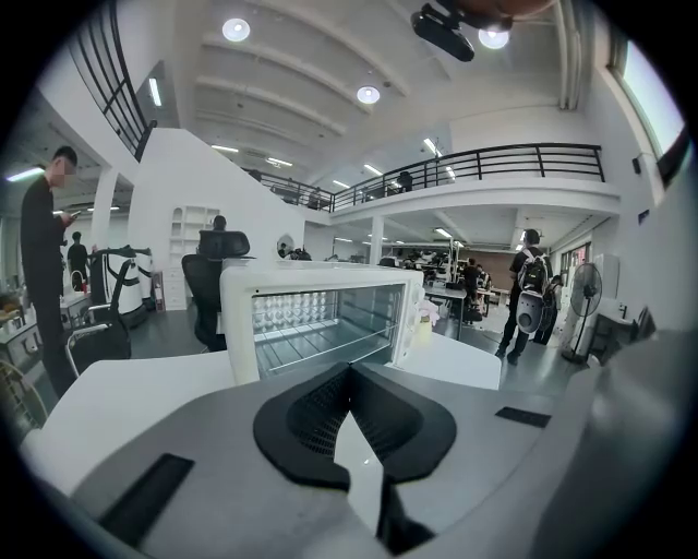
What's the spatial distance between the spot at (213,161) and the spot at (466,317) (m)? Answer in a sentence.
Answer:
A string stretched from the spot at (213,161) to the spot at (466,317) would measure 6.49 metres.
What's the spatial distance between the spot at (357,212) and the oven @ (322,318) (m)? Answer in a sentence.
Answer:
A string stretched from the spot at (357,212) to the oven @ (322,318) would measure 5.28 metres.
What's the spatial distance between the spot at (323,242) and the spot at (399,157) (m)? Answer in a sentence.
Answer:
A string stretched from the spot at (323,242) to the spot at (399,157) would measure 5.08 metres.
What's the spatial distance between the spot at (256,278) and the spot at (471,219) (m)? Answer in a sentence.
Answer:
A string stretched from the spot at (256,278) to the spot at (471,219) would measure 5.45 metres.
please estimate depth for the oven @ (322,318)
I need it in m. Answer in a sentence.
Answer:
In this image, the depth of the oven @ (322,318) is roughly 0.54 metres.
Compute the depth difference, the spot at (357,212) minus the spot at (471,219). I need it in m. Answer in a sentence.
Answer:
The difference in camera distance, the spot at (357,212) minus the spot at (471,219), is 1.34 metres.
